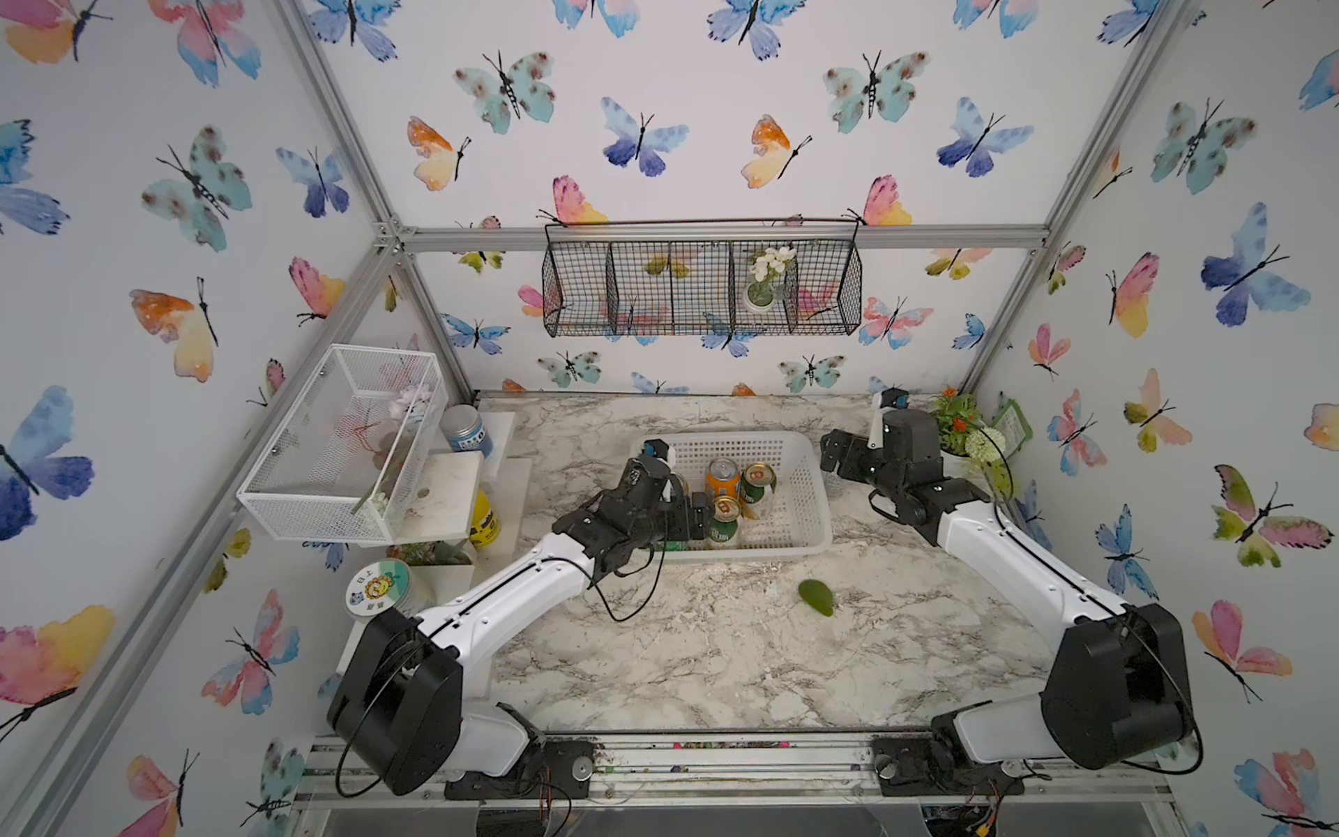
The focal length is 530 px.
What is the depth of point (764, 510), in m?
0.990
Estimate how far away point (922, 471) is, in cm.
65.9
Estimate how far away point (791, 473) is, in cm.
103.7
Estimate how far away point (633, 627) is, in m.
0.891
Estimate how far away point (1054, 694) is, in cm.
46.1
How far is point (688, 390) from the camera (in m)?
1.260
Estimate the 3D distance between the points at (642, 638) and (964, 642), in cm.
53.6
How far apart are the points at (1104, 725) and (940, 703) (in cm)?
43.6
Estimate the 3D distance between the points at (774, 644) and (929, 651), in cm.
25.5
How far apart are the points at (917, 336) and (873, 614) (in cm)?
60.3
